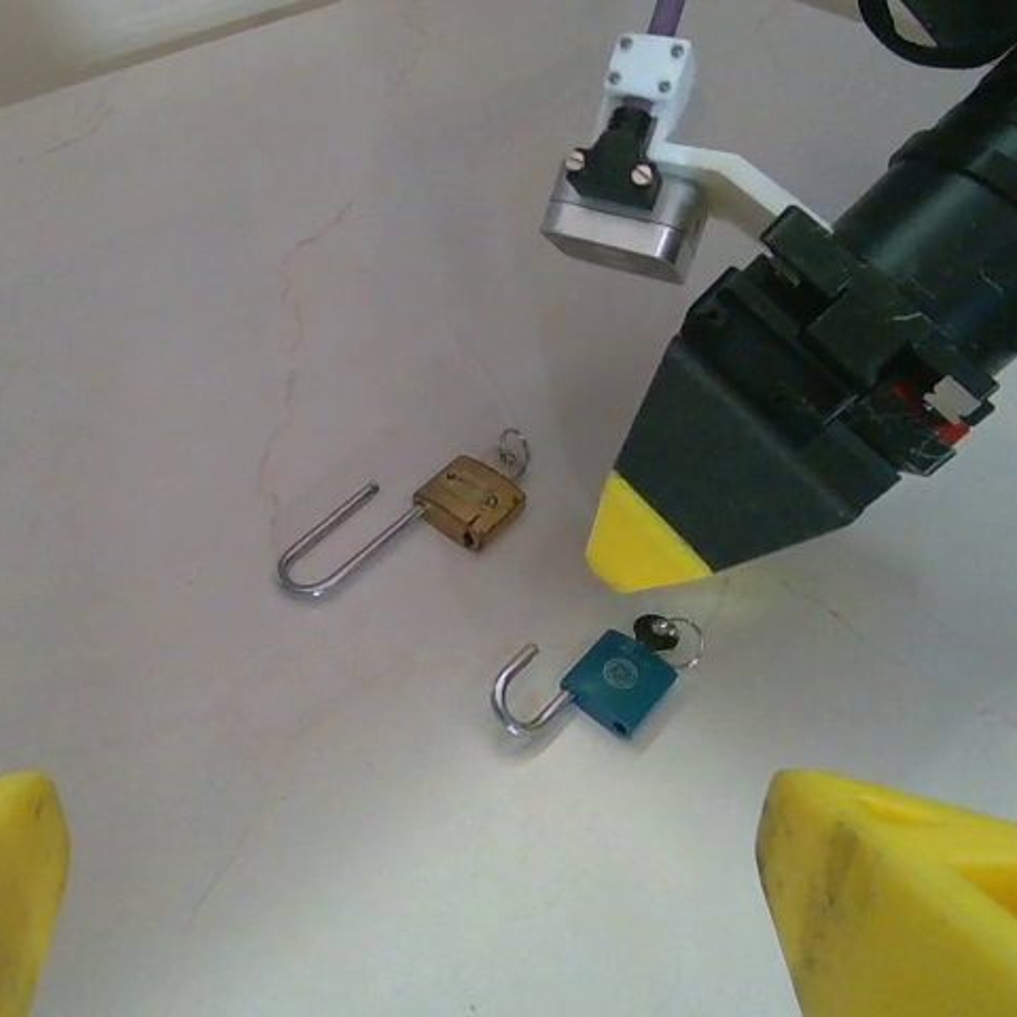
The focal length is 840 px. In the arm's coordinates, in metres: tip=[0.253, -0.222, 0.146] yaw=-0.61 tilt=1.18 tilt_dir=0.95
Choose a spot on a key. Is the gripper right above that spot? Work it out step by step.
Key: at (666, 634)
Spot straight below the gripper: below the image
Offset right in the image ≈ 0.081 m
Offset up in the image ≈ 0.106 m
Image right, in the arm's axes = (cos(yaw), sin(yaw)) = (cos(-0.61), sin(-0.61)) = (0.820, -0.573)
Image up, in the arm's axes = (-sin(yaw), cos(yaw)) = (0.573, 0.820)
Move = offset right · image right + offset up · image up = 0.081 · (0.820, -0.573) + 0.106 · (0.573, 0.820) = (0.127, 0.041) m
Target = tip + move = (0.253, -0.222) + (0.127, 0.041) = (0.380, -0.181) m
Distance to move = √(0.127² + 0.041²) = 0.133 m
Lined up (within 0.02 m)? 0.133 ≥ 0.02, so no
